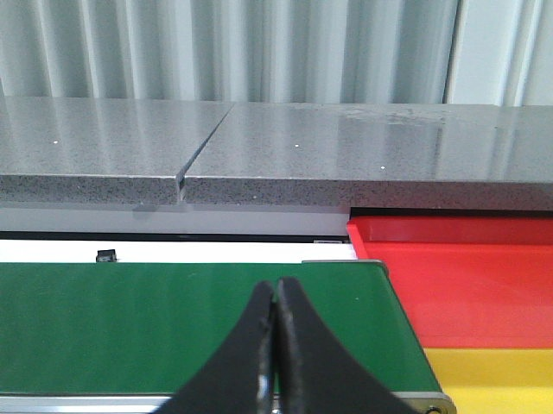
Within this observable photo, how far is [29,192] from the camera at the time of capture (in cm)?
54.1

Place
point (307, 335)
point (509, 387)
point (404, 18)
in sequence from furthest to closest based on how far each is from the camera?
point (404, 18) > point (509, 387) > point (307, 335)

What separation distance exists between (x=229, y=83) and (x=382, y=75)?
392 millimetres

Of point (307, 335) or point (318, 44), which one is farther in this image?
point (318, 44)

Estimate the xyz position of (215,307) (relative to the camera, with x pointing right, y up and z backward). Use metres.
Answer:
(-0.045, -0.086, -0.330)

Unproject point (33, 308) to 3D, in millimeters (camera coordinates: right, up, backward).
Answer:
(-183, -85, -327)

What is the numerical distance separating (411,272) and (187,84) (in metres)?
0.819

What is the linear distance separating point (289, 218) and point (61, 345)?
328 millimetres

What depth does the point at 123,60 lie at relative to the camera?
111.9cm

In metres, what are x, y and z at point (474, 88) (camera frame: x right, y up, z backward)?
(0.499, 0.270, -1.065)

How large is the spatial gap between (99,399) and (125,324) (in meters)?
0.065

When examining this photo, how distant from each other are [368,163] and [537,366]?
322mm

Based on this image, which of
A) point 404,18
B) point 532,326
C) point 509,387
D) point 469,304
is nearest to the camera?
point 509,387

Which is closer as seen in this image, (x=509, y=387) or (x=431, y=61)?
(x=509, y=387)

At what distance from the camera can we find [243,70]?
3.650ft

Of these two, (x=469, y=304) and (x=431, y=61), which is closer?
(x=469, y=304)

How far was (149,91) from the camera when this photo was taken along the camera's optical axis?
1.135 meters

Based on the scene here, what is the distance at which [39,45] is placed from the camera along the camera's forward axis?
109.8 cm

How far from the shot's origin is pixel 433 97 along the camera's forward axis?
1084 mm

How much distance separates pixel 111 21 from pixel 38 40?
0.194 meters

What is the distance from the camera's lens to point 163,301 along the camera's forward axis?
1.103ft

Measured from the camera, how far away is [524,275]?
0.502m

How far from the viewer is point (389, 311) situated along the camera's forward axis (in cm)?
32.5
